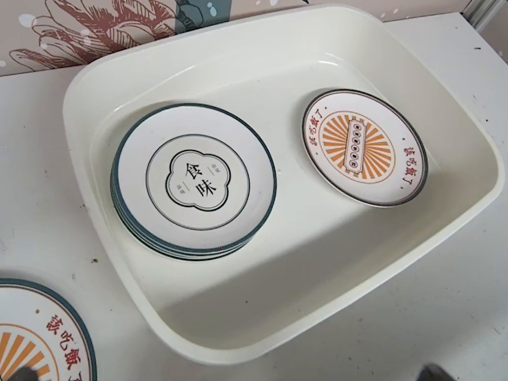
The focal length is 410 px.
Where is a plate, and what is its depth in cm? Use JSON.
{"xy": [362, 142], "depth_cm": 56.6}
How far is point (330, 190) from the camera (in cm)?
51.8
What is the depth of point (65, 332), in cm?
36.5
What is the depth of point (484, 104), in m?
0.681
